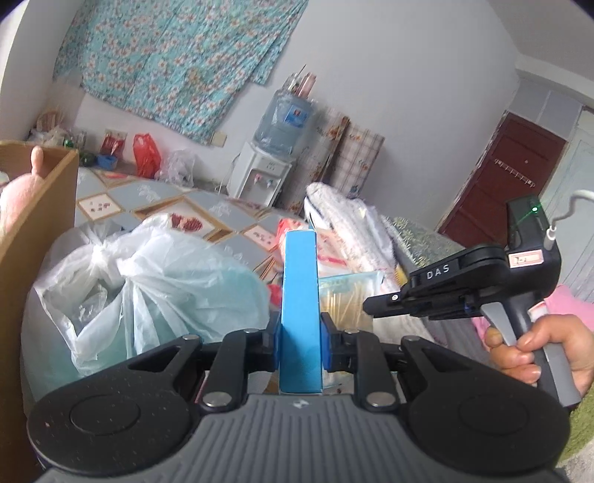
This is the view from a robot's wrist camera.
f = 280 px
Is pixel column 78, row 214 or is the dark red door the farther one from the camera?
the dark red door
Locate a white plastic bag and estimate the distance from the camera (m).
column 149, row 290, 0.158 metres
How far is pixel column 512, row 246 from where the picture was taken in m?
0.181 metres
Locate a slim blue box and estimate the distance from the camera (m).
column 300, row 297, 0.139 metres
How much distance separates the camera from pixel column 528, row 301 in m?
0.175 metres
